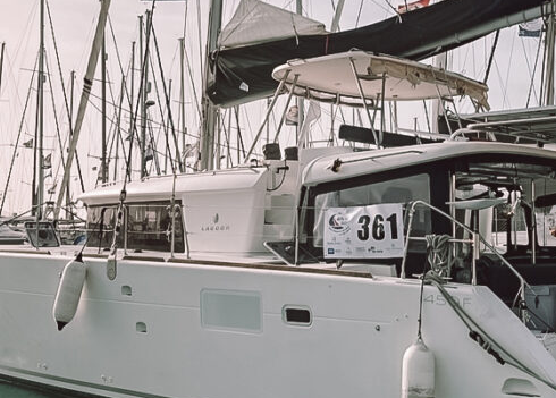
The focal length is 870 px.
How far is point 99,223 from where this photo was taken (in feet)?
35.1

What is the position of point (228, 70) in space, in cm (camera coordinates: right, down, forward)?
(-59, -154, 1047)

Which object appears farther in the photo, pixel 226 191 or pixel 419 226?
pixel 226 191

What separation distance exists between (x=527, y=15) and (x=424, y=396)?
458 cm

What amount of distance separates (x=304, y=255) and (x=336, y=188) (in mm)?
724

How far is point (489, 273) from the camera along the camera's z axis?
760 cm

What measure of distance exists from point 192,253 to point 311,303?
6.97 feet

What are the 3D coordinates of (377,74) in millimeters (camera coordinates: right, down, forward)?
(1072, -1349, 9316)

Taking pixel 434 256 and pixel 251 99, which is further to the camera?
pixel 251 99

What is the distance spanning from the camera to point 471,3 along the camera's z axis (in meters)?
9.20

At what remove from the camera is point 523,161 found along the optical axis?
776 centimetres

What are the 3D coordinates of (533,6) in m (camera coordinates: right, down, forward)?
(2.76, -2.08, 9.16)

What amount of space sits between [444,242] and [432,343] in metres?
0.81

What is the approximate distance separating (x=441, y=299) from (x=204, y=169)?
4.60 meters

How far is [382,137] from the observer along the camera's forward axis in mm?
8817

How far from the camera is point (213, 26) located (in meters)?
10.6

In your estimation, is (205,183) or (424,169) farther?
(205,183)

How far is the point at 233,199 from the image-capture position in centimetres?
914

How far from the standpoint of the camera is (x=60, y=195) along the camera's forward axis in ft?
34.1

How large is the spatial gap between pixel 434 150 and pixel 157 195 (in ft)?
11.9

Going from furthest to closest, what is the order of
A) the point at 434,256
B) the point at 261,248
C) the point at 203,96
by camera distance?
1. the point at 203,96
2. the point at 261,248
3. the point at 434,256

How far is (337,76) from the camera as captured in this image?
954 cm

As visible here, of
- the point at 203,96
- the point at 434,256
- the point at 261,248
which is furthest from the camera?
the point at 203,96
